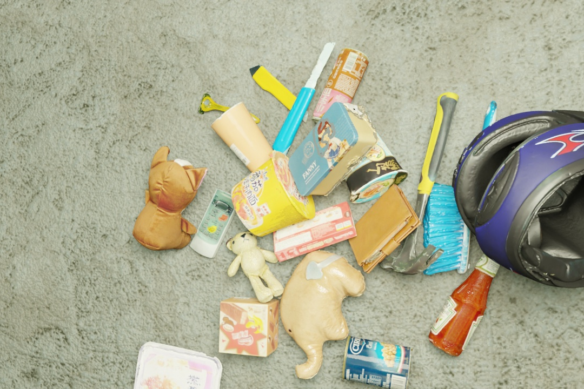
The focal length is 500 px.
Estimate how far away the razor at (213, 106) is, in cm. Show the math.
Edge pixels: (198, 109), (260, 119)
Physical size across the view ≈ 12.7 cm
Size in the image = √((260 - 198)² + (119 - 109)²) = 63 px
Distance = focal length · physical size / size in the image = 500 · 12.7 / 63 = 100.8 cm
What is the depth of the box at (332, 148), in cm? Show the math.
Edge pixels: (365, 113), (297, 189)
Physical size across the view ≈ 17.5 cm
Size in the image = √((365 - 297)² + (189 - 113)²) = 102 px
Distance = focal length · physical size / size in the image = 500 · 17.5 / 102 = 85.8 cm
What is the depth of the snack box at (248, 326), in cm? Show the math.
Edge pixels: (219, 326), (278, 326)
Physical size across the view ≈ 11.1 cm
Size in the image = 278 - 219 = 59 px
Distance = focal length · physical size / size in the image = 500 · 11.1 / 59 = 94.1 cm
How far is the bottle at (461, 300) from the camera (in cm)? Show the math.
Edge pixels: (491, 259), (441, 350)
Physical size across the view ≈ 17.5 cm
Size in the image = √((491 - 441)² + (350 - 259)²) = 104 px
Distance = focal length · physical size / size in the image = 500 · 17.5 / 104 = 84.1 cm
